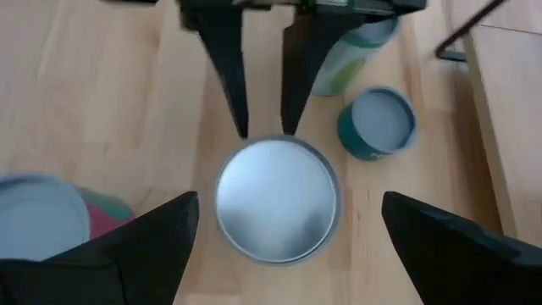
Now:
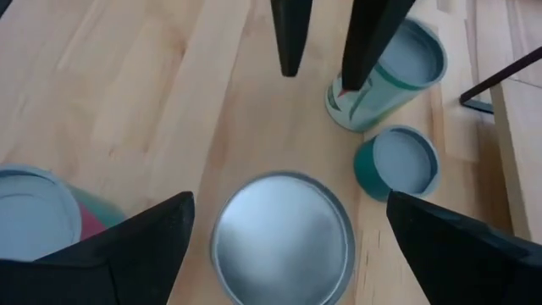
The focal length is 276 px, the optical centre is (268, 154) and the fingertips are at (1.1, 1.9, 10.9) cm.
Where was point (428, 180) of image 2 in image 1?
[407, 135]
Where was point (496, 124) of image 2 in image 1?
[470, 73]
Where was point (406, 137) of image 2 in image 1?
[384, 97]
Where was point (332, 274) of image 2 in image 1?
[323, 223]
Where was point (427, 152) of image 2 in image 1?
[404, 109]
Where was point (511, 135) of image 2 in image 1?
[483, 84]
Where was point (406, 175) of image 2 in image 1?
[387, 133]
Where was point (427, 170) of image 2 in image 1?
[405, 126]
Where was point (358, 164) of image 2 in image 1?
[341, 129]
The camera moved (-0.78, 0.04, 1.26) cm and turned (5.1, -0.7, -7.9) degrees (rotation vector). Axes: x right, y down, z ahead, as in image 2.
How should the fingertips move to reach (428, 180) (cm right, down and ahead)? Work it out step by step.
In image 1: (407, 135)
Lens distortion: small
Without the rotation = (407, 135) rotated by (-5.1, 0.7, 7.9) degrees = (411, 179)
Disparity in x = 411 - 428 = -17 px
Pixels from centre = 411 - 268 = 143 px
Depth = (focal length · move right - pixels from centre · move ahead) / disparity = (276 · (-0.78) - 143 · 1.26) / (-17) = (-215.28 - 180.18) / (-17) = -395.46 / (-17) = 23.3 cm
Right of the camera = (x - centre x) · depth / focal length = (428 - 268) · 23.3 / 276 = 13.5 cm
Down from the camera = (y - centre y) · depth / focal length = (180 - 154) · 23.3 / 276 = 2.2 cm
Offset = (right, down, depth) - fingertips = (13.5, 2.2, 23.3) - (1.1, 1.9, 10.9) = (12.4, 0.3, 12.4) cm
Between the fingers? no
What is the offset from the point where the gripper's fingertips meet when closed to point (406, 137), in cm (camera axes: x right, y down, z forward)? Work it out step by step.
In image 1: (384, 97)
Lens distortion: small, but the point shifts too little to triangulate reliably
Depth ≈ 24.5 cm
Right of the camera ≈ 12.4 cm
Down from the camera ≈ -1.5 cm
Offset = (right, down, depth) - fingertips = (12.4, -1.5, 24.5) - (1.1, 1.9, 10.9) = (11.3, -3.4, 13.6) cm
Between the fingers? no
